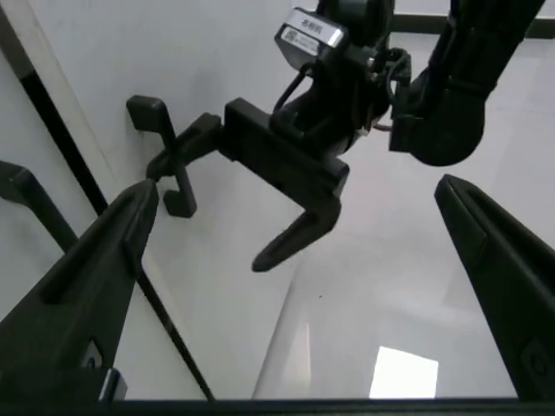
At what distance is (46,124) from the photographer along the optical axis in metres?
0.24

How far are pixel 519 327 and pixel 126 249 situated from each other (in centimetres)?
9.9

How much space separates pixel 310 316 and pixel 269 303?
8.14 inches

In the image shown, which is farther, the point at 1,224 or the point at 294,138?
the point at 294,138

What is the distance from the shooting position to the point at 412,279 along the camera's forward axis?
0.91m

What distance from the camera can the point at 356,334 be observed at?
0.82m

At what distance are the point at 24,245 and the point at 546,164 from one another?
1.36m

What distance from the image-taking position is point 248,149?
0.31 m

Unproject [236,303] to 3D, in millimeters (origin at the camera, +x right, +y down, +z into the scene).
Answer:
(-62, 141, 551)

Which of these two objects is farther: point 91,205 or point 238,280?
point 238,280

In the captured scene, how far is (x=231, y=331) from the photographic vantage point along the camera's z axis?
21.88 inches

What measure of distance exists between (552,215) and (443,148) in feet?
3.05

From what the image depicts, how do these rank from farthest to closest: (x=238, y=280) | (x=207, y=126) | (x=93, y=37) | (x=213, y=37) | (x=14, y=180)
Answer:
(x=238, y=280) → (x=213, y=37) → (x=207, y=126) → (x=93, y=37) → (x=14, y=180)

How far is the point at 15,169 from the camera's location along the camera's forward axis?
0.673 feet

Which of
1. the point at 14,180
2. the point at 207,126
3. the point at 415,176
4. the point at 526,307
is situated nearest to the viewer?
the point at 526,307

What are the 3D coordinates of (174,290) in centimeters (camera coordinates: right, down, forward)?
(-10.9, 8.6, 38.9)

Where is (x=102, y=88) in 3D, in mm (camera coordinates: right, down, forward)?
(-122, -83, 259)

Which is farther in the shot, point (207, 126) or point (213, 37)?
point (213, 37)

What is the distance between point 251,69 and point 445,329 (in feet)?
2.26

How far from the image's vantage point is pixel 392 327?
0.83 m

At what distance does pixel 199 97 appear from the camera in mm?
367

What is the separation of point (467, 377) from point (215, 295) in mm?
576

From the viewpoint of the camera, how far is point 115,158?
281 mm
